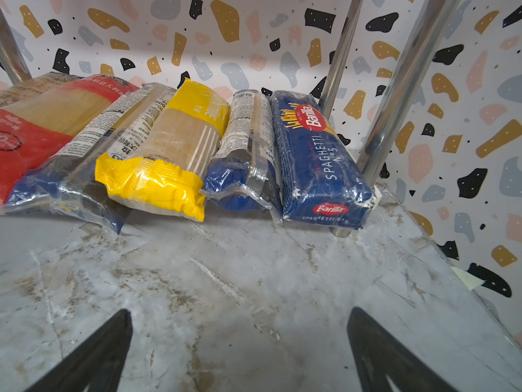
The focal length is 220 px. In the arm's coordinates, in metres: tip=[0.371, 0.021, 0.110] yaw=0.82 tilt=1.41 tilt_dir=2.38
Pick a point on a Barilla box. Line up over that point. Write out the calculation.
Barilla box: pixel (329, 196)
Spot straight below the gripper: below the picture
Offset right in the picture: about 0.070 m
Offset up in the picture: about 0.088 m
Picture right, in the arm's axes = (cos(yaw), sin(yaw)) = (cos(0.82), sin(0.82)) = (0.682, 0.731)
Picture up, in the arm's axes = (-sin(yaw), cos(yaw)) = (-0.731, 0.682)
Move = offset right * picture right + offset up * picture up = 0.070 * (0.682, 0.731) + 0.088 * (-0.731, 0.682) = (-0.017, 0.111) m
New position = tip + move = (0.371, 0.021) + (-0.017, 0.111) = (0.354, 0.132) m
Length of the move = sqrt((-0.017)^2 + 0.111^2) = 0.112 m
Lined up already (within 0.02 m)? 0.112 >= 0.02, so no
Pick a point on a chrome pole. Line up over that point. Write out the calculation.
Chrome pole: pixel (409, 72)
Spot straight below the gripper: below the picture
Offset right in the picture: about 0.129 m
Offset up in the picture: about 0.143 m
Picture right, in the arm's axes = (cos(yaw), sin(yaw)) = (cos(0.82), sin(0.82)) = (0.682, 0.731)
Picture up, in the arm's axes = (-sin(yaw), cos(yaw)) = (-0.731, 0.682)
Move = offset right * picture right + offset up * picture up = 0.129 * (0.682, 0.731) + 0.143 * (-0.731, 0.682) = (-0.017, 0.192) m
New position = tip + move = (0.371, 0.021) + (-0.017, 0.192) = (0.354, 0.213) m
Length of the move = sqrt((-0.017)^2 + 0.192^2) = 0.193 m
Lined up already (within 0.02 m)? 0.193 >= 0.02, so no
